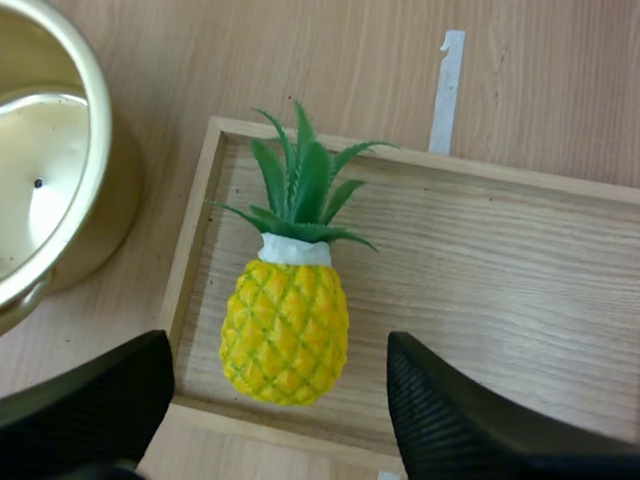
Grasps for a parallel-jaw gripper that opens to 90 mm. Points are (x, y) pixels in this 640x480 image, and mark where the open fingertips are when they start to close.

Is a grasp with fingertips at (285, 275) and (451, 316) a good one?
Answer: No

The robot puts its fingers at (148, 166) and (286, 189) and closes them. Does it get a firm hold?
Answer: No

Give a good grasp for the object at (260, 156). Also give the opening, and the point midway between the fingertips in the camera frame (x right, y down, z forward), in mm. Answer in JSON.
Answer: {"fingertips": [[214, 239], [372, 284]], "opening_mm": 80, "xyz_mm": [-15, 8, 187]}

